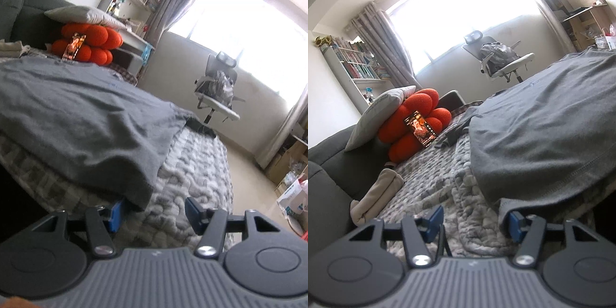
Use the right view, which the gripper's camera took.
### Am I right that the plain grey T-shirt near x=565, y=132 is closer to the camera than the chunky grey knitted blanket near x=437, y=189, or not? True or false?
True.

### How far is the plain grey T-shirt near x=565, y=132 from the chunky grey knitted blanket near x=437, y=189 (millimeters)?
Approximately 217 mm.

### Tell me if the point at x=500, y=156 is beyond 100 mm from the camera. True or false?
True.

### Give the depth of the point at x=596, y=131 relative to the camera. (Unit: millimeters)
Approximately 153 mm.

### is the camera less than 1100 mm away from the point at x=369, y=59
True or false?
False.

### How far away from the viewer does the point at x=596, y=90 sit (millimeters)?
Approximately 197 mm.

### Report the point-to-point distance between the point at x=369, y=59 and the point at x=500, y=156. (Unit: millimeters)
Approximately 2571 mm.

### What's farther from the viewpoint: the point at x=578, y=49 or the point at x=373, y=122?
The point at x=578, y=49.

